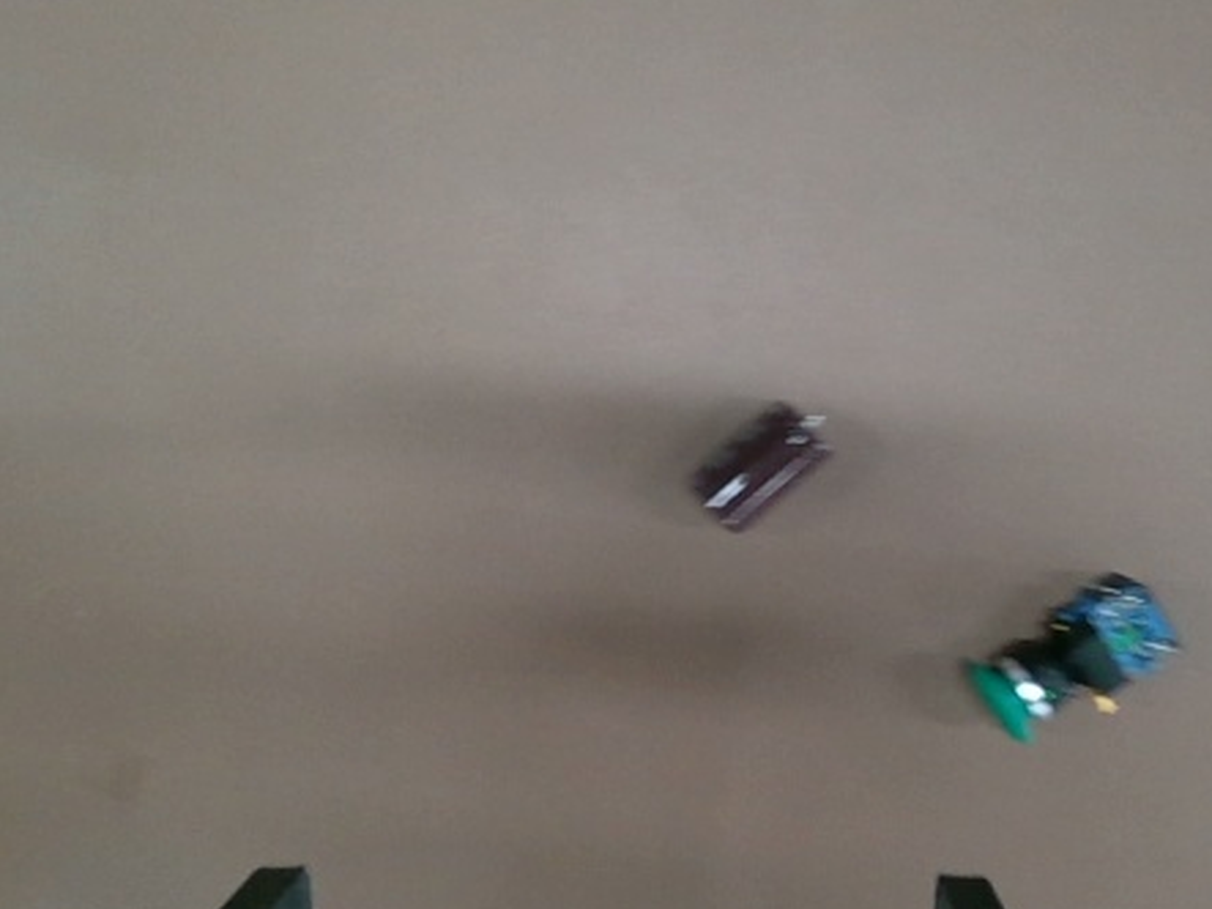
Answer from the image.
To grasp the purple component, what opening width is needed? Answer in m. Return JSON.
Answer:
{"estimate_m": 0.031}
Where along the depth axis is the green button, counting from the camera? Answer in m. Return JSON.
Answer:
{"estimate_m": 0.435}
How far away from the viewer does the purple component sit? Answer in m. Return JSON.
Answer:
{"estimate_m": 0.420}
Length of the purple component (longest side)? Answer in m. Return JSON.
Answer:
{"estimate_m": 0.058}
